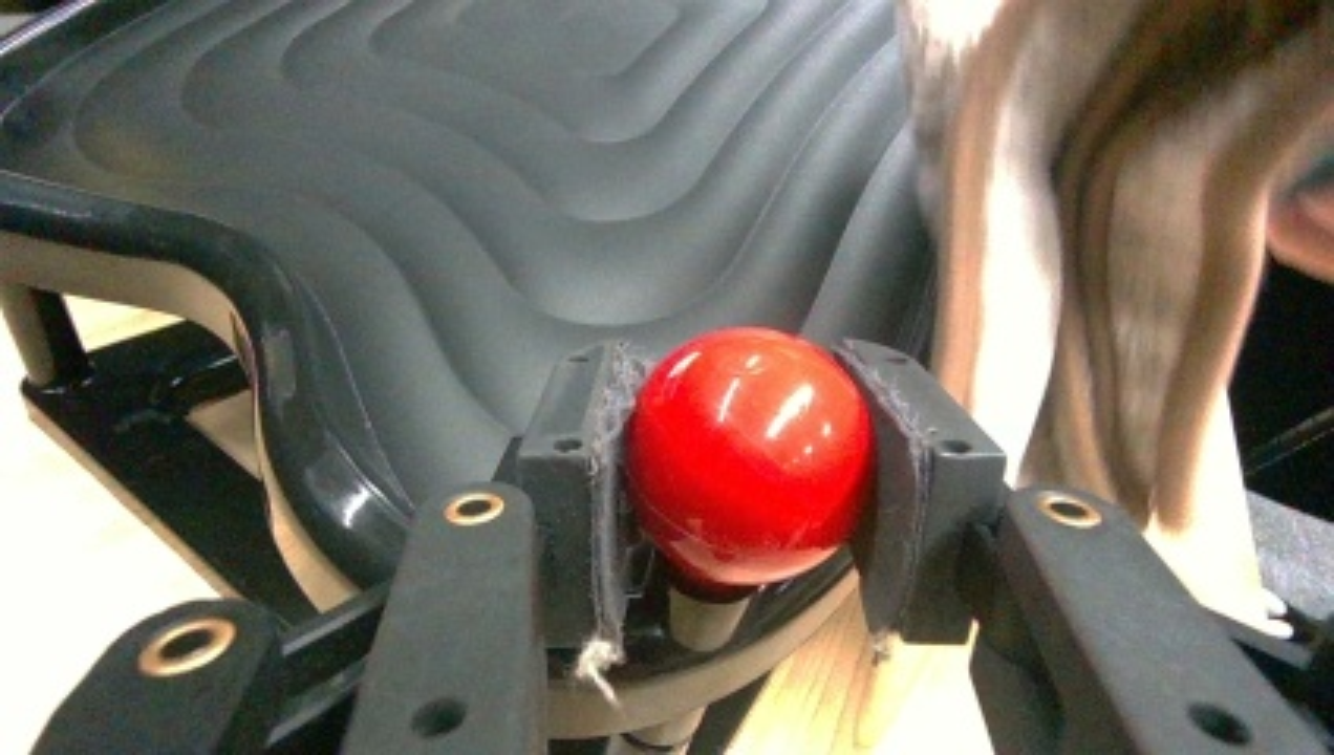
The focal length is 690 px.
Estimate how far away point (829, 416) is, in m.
0.084
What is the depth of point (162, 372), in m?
0.271
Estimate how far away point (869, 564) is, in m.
0.088
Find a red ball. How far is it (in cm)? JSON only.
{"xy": [750, 454], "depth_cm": 8.0}
